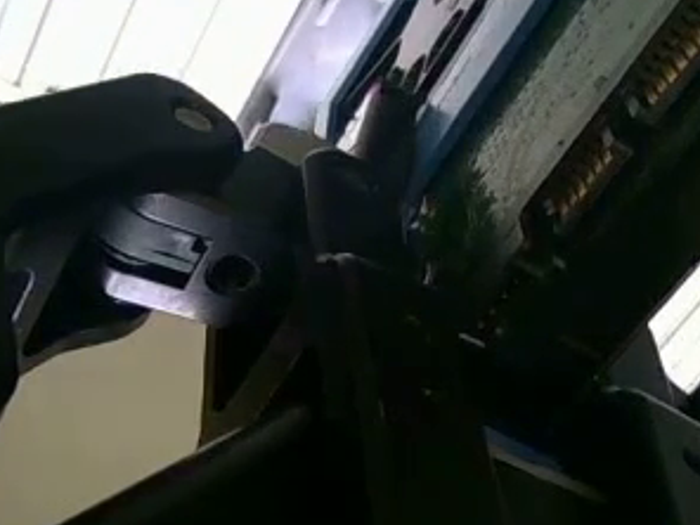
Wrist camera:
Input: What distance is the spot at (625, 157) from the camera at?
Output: about 3.9 inches
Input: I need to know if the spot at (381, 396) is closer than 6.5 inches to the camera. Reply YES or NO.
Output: YES
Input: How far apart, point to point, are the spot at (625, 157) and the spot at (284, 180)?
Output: about 1.8 inches
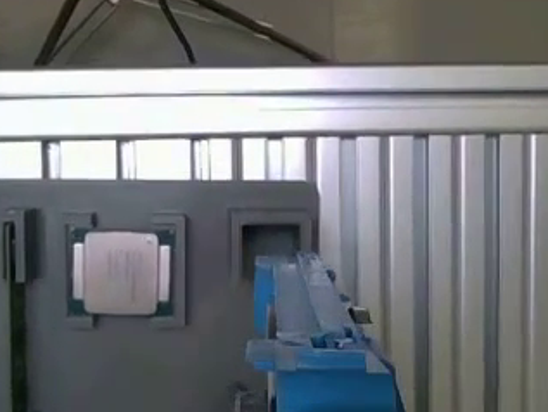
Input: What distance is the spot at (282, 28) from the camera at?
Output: about 46.2 inches
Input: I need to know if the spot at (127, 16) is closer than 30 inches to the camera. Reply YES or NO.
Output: NO
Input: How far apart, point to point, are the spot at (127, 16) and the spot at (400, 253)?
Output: about 33.9 inches
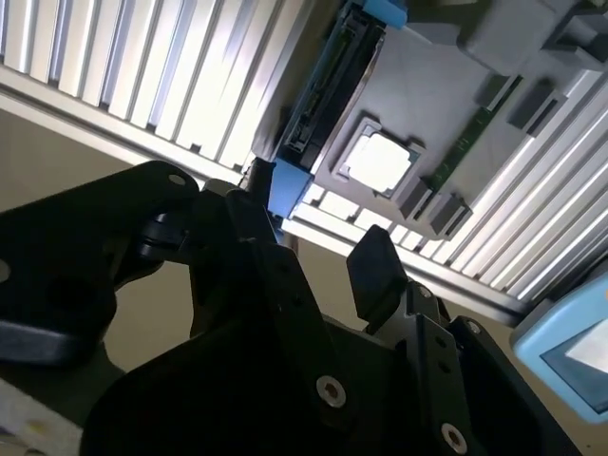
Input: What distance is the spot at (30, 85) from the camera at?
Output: about 12.2 inches
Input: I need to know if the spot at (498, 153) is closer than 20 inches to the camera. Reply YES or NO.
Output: YES
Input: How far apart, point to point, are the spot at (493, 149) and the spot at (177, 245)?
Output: about 11.8 inches
